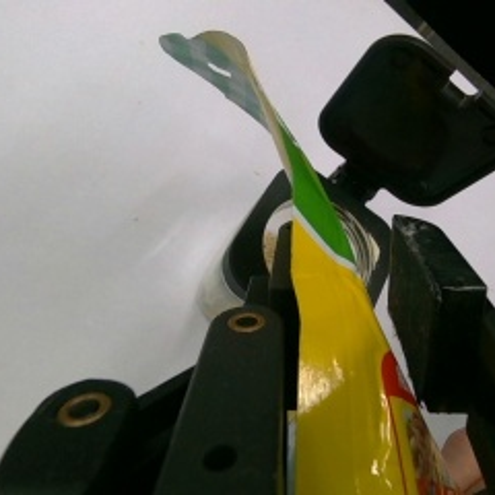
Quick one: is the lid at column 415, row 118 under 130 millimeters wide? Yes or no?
yes
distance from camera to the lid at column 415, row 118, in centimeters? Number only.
18.6
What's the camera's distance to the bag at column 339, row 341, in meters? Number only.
0.082
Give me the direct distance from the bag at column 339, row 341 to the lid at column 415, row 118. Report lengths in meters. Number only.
0.132
